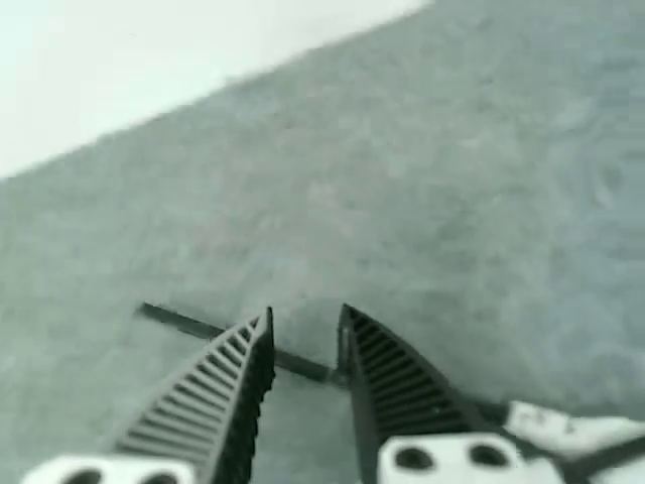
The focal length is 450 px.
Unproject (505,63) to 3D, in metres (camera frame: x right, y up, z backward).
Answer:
(0.088, 0.086, -0.219)

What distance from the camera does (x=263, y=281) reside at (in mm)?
173

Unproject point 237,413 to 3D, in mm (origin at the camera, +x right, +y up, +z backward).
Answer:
(-16, -33, -89)

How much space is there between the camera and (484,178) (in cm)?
18.2

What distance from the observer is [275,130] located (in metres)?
0.221

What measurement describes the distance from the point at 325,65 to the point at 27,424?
20.8cm

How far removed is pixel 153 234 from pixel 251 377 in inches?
4.63

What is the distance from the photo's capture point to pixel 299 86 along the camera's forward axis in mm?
237

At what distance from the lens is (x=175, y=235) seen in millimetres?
194

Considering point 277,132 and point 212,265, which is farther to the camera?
point 277,132

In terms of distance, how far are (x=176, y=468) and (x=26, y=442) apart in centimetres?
11.7

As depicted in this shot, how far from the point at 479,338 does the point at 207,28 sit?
0.640 ft

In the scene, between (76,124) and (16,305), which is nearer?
(16,305)

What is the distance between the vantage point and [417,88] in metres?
0.220

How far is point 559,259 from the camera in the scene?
0.515ft

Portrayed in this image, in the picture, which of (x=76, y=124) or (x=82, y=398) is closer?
(x=82, y=398)

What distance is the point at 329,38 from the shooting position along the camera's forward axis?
0.256m
